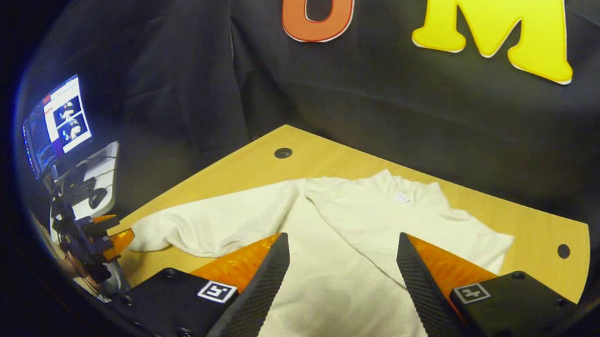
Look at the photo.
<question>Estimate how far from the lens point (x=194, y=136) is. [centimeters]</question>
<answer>Estimated at 91.4 cm.</answer>
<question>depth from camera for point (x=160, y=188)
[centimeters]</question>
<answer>Depth: 100.9 cm.</answer>
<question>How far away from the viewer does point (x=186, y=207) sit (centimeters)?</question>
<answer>48.6 cm or so.</answer>
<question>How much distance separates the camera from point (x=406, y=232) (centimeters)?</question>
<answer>The camera is 37.0 cm from point (x=406, y=232).</answer>
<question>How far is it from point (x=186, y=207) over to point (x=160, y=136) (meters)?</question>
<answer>I get 0.609 m.</answer>
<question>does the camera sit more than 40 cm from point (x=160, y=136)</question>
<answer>yep</answer>
